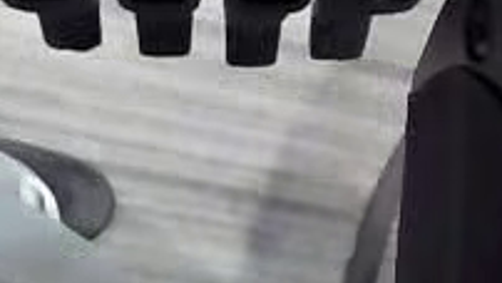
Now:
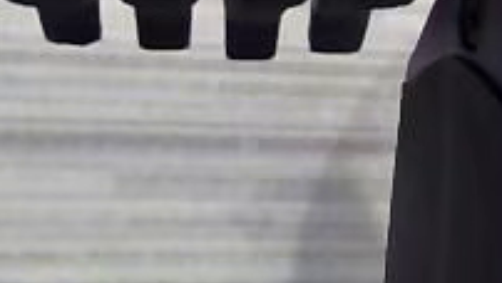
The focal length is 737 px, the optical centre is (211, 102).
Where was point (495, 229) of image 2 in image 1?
on the gripper
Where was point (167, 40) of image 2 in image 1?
on the gripper
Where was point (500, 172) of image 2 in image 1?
on the gripper
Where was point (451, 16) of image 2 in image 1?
on the gripper
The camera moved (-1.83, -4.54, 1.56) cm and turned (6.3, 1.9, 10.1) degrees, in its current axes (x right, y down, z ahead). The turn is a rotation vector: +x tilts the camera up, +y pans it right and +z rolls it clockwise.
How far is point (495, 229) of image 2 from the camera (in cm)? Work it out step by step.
In image 1: it moves with the camera, so can't triangulate
Estimated depth ≈ 6.2 cm
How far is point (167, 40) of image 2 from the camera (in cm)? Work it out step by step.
In image 1: it moves with the camera, so can't triangulate
Estimated depth ≈ 12.5 cm
